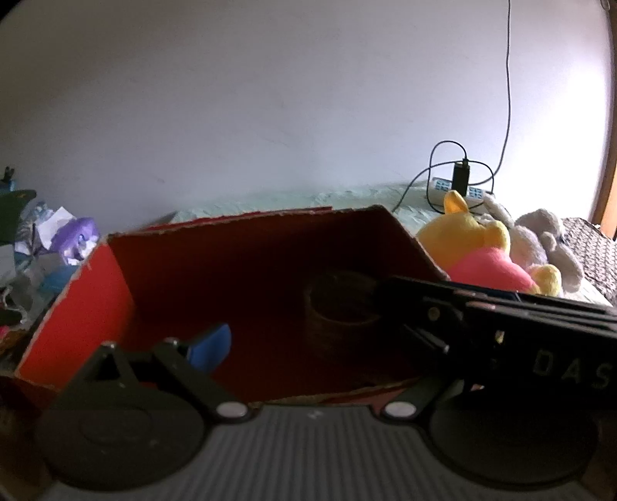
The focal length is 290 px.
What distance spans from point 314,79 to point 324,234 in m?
0.428

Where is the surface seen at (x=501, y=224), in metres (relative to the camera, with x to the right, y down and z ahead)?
(0.182, -0.031, 0.245)

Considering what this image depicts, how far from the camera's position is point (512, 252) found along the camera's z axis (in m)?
0.248

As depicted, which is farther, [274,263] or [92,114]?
[92,114]

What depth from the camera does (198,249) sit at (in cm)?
26.2

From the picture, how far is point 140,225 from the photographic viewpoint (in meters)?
0.620

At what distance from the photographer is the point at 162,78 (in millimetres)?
459

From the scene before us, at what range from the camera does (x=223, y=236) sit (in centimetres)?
26.0

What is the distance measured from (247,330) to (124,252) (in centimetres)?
15.9

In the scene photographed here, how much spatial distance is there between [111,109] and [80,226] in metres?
0.272

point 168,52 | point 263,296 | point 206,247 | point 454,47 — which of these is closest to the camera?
point 206,247

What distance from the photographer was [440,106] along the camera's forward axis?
593 mm

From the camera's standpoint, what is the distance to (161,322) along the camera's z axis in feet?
0.996

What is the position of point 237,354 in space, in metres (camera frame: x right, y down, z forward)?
(-0.083, 0.102, 0.277)

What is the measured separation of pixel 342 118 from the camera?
22.94 inches

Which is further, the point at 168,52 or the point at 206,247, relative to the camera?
the point at 168,52

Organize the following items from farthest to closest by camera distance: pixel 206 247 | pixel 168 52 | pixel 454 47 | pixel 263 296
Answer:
pixel 454 47 > pixel 168 52 > pixel 263 296 > pixel 206 247

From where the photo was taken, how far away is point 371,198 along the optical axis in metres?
0.629

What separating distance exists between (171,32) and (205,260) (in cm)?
53.1

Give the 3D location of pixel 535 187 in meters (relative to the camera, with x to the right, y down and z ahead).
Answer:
(0.751, -0.235, 0.769)

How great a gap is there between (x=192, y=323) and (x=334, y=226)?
7.82 inches

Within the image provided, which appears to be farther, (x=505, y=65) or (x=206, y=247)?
(x=505, y=65)

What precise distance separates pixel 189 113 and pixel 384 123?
43.6 cm
